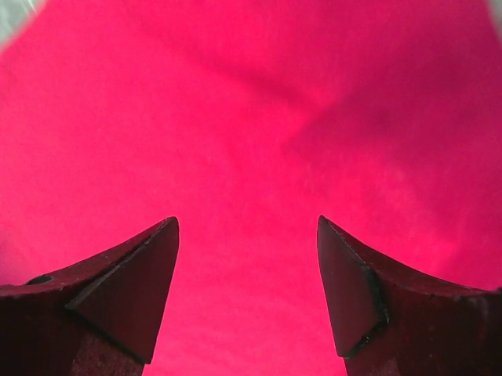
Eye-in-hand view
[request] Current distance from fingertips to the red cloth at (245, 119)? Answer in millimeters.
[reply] It measures 84 millimeters.
